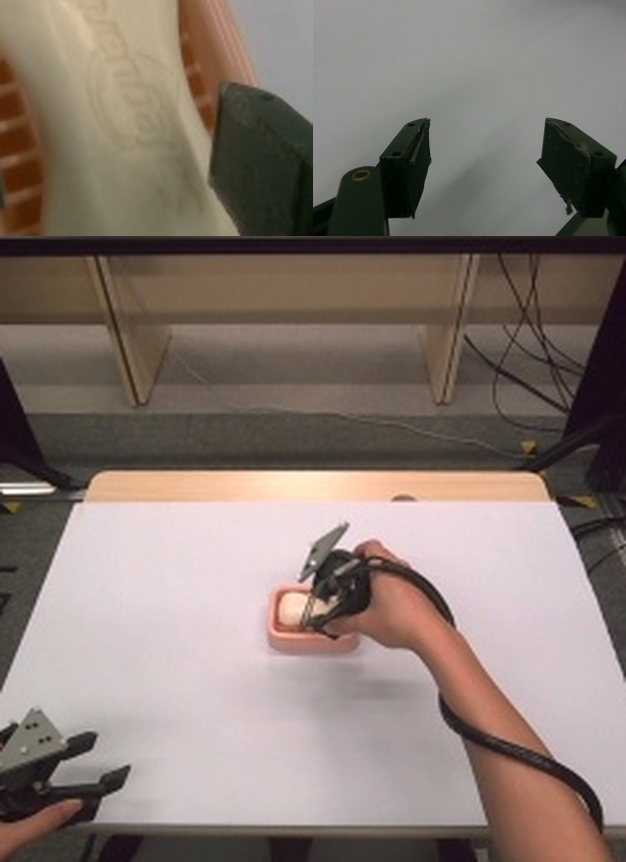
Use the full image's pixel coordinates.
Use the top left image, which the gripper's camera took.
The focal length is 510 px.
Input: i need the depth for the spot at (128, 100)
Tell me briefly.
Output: Measured from the camera, the spot at (128, 100) is 0.106 metres away.
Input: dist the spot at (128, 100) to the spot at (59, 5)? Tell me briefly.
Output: The spot at (128, 100) and the spot at (59, 5) sit about 0.032 metres from each other.
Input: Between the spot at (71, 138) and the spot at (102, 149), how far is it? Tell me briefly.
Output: The 3D distance between the spot at (102, 149) and the spot at (71, 138) comes to 0.008 metres.
